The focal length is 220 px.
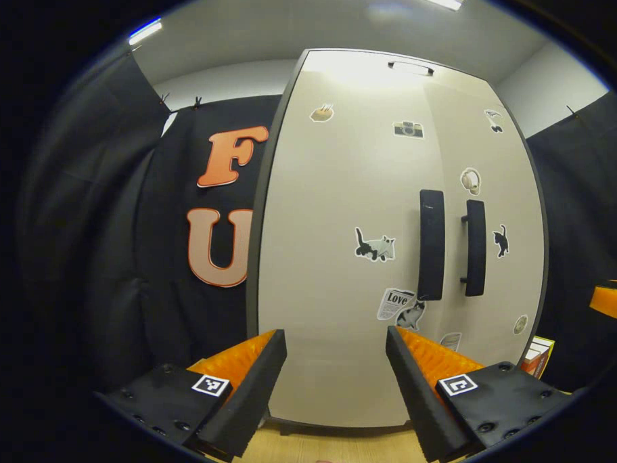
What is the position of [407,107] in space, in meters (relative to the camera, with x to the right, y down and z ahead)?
(0.171, -0.257, 0.303)

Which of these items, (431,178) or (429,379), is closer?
(429,379)

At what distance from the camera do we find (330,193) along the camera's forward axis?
28.0 centimetres

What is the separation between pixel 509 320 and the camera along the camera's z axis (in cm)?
21.6

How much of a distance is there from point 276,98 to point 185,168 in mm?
560

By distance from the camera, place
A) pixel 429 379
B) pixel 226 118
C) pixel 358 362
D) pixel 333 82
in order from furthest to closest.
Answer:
pixel 226 118 → pixel 333 82 → pixel 358 362 → pixel 429 379

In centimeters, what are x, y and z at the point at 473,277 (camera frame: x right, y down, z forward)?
(20.2, 6.6, 20.6)

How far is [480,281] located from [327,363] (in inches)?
9.22

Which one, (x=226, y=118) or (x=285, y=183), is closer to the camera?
(x=285, y=183)

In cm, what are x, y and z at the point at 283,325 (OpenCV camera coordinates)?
(-3.6, 13.7, 25.5)

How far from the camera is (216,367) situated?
0.275 feet

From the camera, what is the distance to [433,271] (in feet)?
0.682

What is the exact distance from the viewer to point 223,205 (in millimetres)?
800

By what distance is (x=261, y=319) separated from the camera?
260 mm

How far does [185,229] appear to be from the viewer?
2.577 ft

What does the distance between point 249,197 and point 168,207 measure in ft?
1.266

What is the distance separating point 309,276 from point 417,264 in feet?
0.452

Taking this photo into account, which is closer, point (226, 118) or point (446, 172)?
point (446, 172)

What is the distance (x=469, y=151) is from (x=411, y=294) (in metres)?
0.290

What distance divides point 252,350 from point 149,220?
0.968 m

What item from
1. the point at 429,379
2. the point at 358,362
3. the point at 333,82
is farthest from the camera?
the point at 333,82

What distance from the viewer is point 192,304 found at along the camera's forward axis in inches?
30.79

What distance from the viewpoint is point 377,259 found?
256 millimetres
